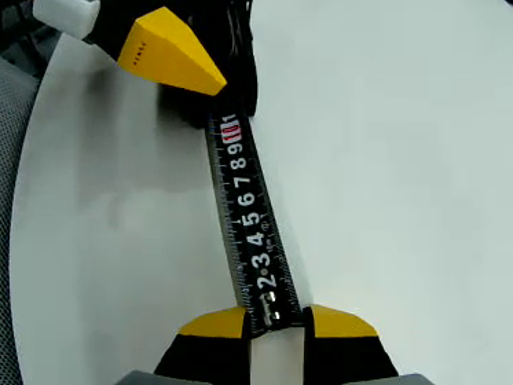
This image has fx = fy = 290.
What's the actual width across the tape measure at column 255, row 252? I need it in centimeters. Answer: 2.2 cm.
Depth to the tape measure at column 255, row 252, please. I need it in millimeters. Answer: 115 mm.
